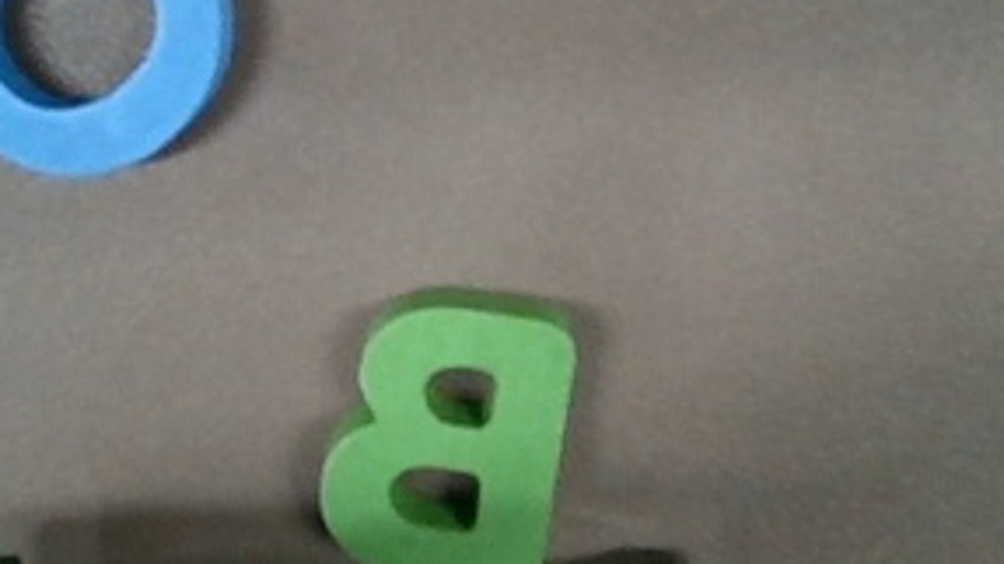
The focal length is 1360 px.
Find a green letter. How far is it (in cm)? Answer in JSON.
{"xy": [439, 474], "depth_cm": 15.1}
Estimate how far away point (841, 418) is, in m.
0.149
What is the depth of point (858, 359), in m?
0.148
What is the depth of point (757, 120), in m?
0.145
